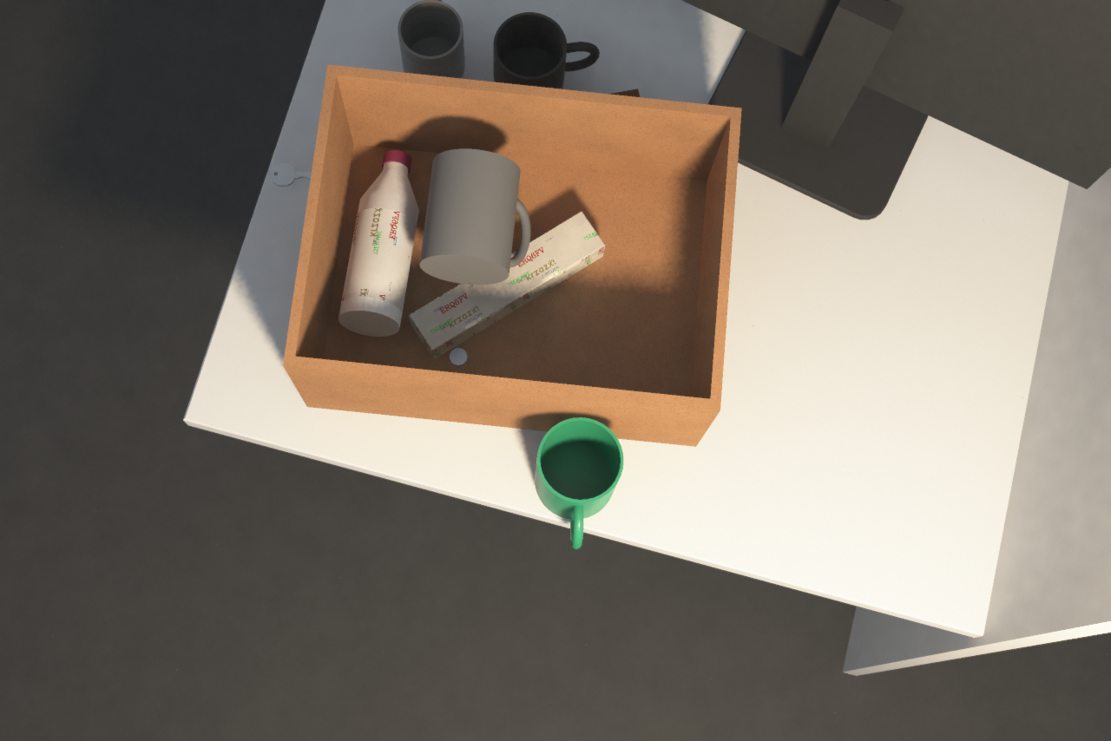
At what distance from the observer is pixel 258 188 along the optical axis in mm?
2177

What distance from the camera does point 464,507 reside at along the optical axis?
2070 mm

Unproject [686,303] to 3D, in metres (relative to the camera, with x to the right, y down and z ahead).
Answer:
(0.137, -0.071, 1.519)

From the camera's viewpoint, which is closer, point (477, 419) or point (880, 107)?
point (477, 419)

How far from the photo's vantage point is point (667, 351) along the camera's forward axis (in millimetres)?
1505

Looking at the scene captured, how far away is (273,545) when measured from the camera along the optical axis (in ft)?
6.716

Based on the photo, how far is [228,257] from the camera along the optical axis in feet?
7.050

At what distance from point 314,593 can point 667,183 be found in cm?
84.0

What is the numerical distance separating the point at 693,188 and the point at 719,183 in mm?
120

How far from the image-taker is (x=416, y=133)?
1.504m

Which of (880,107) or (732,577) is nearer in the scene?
(880,107)

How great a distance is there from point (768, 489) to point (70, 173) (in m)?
1.245

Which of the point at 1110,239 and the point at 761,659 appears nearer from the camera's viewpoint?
the point at 1110,239

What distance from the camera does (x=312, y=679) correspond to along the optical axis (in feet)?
6.574

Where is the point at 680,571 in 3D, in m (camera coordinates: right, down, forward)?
(0.178, 0.286, 2.059)

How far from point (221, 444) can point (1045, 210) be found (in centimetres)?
116.7

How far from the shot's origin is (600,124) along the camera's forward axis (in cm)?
143.9
